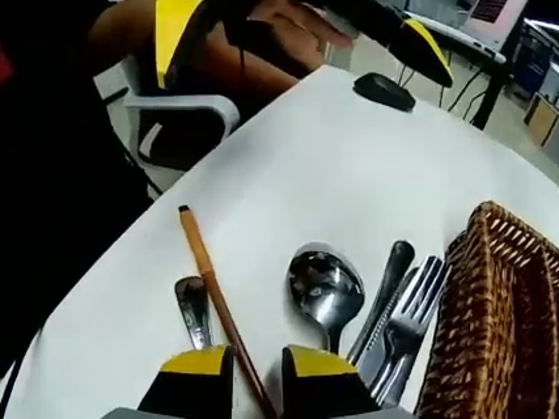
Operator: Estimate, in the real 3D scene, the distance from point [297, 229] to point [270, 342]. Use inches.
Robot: 3.3
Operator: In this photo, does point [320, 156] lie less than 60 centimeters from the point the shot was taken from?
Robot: yes
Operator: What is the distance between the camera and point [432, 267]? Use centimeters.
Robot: 18.3
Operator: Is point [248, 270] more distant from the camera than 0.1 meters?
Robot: yes
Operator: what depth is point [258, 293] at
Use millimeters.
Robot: 157
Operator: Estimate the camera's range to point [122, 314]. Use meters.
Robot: 0.133
